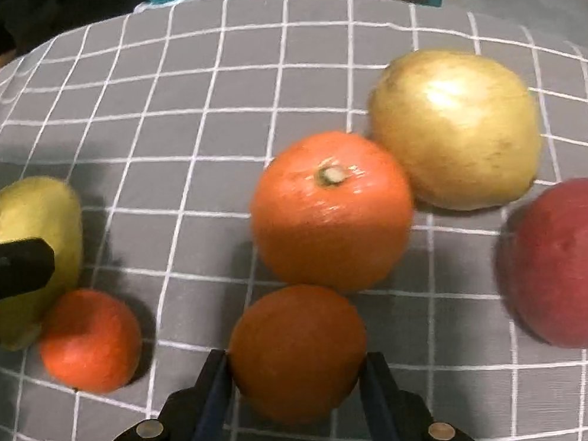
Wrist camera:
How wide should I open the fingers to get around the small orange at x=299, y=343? 1.7 inches
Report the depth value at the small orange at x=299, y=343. 3.9 inches
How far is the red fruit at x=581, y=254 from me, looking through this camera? 3.8 inches
